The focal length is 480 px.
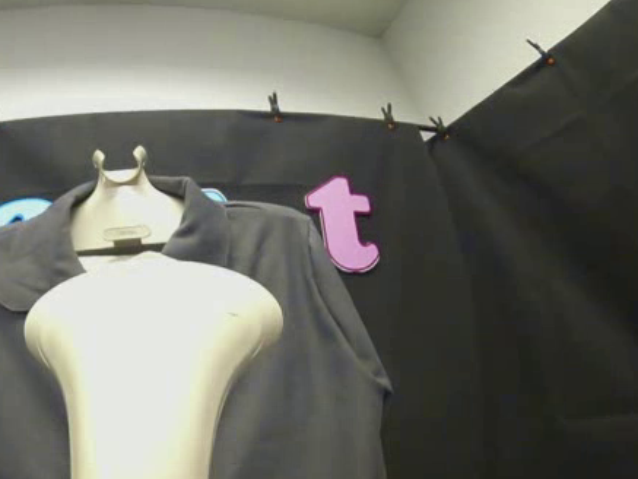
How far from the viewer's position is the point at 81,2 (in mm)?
1921

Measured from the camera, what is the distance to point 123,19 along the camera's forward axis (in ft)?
6.406

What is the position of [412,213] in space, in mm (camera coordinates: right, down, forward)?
(274, -91, 1373)

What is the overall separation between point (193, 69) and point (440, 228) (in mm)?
1281

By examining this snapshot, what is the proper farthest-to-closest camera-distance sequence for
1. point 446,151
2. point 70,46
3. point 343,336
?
point 70,46 > point 446,151 > point 343,336

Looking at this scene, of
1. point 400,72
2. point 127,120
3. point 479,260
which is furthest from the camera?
point 400,72

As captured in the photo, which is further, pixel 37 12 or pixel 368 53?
pixel 368 53

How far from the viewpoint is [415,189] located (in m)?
1.420

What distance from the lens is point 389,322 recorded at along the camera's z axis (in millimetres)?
1202

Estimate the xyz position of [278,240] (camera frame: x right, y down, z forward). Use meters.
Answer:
(-0.041, 0.001, 0.491)

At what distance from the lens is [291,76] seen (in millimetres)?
2119

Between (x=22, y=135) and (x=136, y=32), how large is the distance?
1.167 meters

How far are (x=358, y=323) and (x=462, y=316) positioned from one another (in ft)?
3.116

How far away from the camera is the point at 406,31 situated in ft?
7.523

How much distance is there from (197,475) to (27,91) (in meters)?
1.985

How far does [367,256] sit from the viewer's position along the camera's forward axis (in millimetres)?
1259

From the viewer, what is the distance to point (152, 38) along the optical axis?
6.388 feet

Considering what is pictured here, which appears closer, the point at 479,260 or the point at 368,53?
the point at 479,260

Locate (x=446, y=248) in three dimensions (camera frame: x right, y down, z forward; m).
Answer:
(0.373, 0.016, 1.367)

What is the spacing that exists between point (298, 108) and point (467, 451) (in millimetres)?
1223

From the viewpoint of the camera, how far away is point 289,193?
1253 mm

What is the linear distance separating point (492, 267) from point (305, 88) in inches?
50.12

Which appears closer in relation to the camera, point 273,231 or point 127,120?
point 273,231
